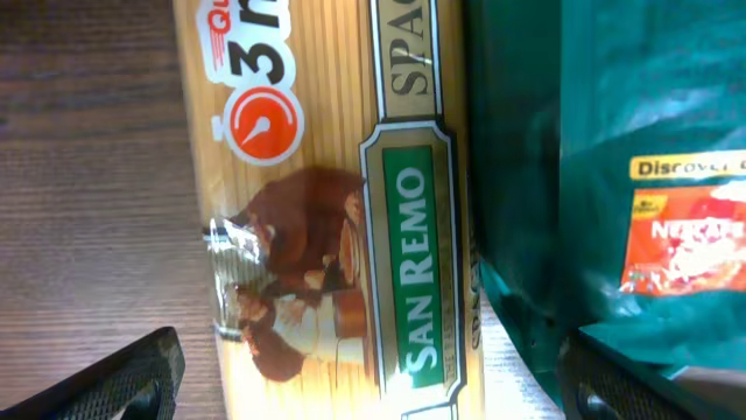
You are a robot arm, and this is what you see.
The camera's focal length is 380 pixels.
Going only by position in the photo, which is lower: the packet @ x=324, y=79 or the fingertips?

In the photo, the fingertips appear lower than the packet @ x=324, y=79.

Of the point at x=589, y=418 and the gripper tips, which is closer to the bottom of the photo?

The point at x=589, y=418 is nearer the bottom of the photo than the gripper tips.

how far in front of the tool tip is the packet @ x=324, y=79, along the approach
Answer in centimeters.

That'd be 2.5 centimeters.

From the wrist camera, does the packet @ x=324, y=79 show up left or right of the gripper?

From what I can see, left.

